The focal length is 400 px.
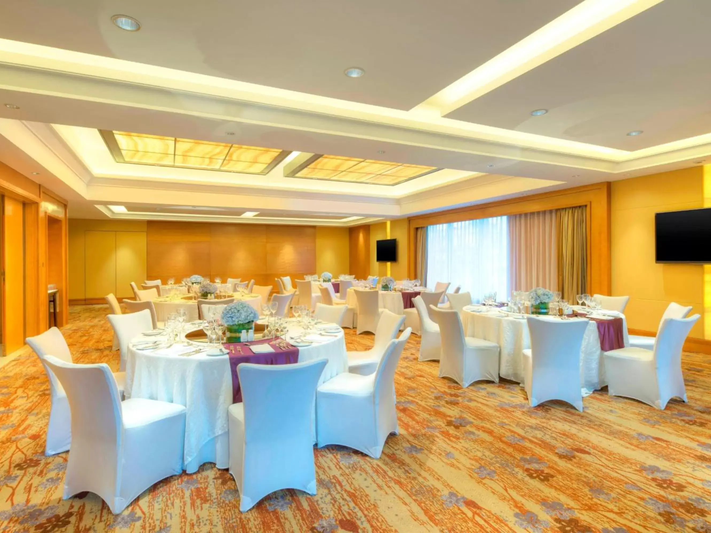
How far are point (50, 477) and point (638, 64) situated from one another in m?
5.31

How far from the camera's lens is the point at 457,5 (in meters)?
2.49

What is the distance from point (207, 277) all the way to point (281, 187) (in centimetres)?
630

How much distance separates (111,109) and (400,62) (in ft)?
8.50

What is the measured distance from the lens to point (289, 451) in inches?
95.1

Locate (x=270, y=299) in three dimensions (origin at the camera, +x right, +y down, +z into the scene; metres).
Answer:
(-2.27, 0.88, 10.52)

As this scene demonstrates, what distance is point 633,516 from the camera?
2352mm

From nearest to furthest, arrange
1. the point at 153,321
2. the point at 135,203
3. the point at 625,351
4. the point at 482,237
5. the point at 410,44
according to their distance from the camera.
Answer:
the point at 410,44 < the point at 625,351 < the point at 153,321 < the point at 135,203 < the point at 482,237

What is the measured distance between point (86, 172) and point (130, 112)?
4.72 m

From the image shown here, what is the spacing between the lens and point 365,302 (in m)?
7.49

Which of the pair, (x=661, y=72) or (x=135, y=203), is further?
(x=135, y=203)

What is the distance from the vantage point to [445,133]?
4935 mm

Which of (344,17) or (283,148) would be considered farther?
(283,148)

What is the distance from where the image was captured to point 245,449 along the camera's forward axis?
231 centimetres

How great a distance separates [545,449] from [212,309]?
3.31m

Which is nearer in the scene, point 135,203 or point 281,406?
point 281,406

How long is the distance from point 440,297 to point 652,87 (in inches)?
172

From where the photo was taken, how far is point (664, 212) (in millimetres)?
6482

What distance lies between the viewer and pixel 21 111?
349cm

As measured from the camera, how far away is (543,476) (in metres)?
2.77

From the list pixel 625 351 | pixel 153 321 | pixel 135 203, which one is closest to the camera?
pixel 625 351

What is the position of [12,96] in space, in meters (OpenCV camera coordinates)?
(-2.83, -1.40, 3.21)

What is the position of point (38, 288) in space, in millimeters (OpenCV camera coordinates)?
(-5677, 390, 6982)
